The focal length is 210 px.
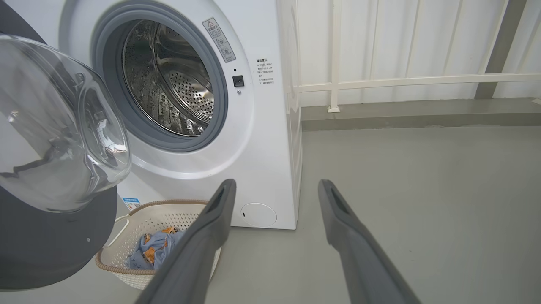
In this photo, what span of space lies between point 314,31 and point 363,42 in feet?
0.839

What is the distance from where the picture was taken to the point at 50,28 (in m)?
0.412

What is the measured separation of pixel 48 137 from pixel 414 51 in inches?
52.89

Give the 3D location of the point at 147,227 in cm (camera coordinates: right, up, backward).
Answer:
(-36.7, -23.3, -61.9)

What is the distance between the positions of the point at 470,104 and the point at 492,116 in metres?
0.132

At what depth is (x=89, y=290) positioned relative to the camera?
0.535m

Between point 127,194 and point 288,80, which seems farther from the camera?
point 127,194

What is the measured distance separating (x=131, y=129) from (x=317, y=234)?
0.579m

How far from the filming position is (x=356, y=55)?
1071 millimetres

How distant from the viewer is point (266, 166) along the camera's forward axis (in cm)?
49.7

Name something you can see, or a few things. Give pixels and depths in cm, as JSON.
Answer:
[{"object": "basket", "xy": [129, 271], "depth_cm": 42.9}, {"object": "door", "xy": [51, 126], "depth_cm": 27.6}, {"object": "clothes", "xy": [154, 251], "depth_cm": 54.4}]

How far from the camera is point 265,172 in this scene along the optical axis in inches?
19.90

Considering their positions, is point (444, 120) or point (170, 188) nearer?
point (170, 188)

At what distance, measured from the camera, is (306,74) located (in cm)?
112.7

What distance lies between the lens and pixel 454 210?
60.8 cm

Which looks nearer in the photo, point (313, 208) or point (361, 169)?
point (313, 208)

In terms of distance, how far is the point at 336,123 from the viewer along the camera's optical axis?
1170 millimetres

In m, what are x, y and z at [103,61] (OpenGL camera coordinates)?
(-0.368, 0.198, -0.449)
